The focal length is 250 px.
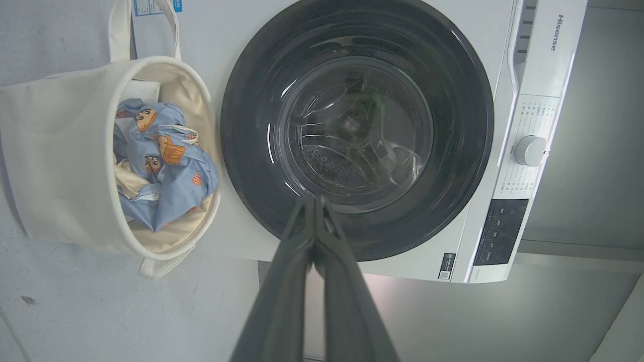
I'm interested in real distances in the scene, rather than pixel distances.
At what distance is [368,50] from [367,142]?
0.561 ft

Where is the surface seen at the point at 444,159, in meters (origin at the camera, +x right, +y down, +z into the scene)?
(0.225, -0.029, 0.455)

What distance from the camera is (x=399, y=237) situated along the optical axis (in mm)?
487

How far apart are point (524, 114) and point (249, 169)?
0.532 meters

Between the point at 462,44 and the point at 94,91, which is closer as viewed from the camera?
the point at 94,91

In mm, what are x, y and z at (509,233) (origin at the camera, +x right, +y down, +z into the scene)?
(408, 127, 529)

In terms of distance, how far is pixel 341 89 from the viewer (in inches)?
19.17

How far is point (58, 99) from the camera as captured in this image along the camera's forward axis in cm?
27.2

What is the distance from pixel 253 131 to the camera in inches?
18.93

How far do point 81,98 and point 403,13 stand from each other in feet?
1.470

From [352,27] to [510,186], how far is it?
1.434ft

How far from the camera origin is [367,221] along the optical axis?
501 mm

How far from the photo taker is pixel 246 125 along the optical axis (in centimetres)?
47.0

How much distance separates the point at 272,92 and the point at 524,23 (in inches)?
18.18

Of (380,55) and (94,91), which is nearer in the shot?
(94,91)

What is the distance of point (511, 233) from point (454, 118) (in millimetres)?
303

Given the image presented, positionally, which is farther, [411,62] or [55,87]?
[411,62]

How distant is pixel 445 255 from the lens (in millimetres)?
539

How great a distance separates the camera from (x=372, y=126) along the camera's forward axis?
1.646 ft

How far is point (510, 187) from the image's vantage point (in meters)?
0.498

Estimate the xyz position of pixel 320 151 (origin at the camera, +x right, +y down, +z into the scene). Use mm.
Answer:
(-3, -50, 529)
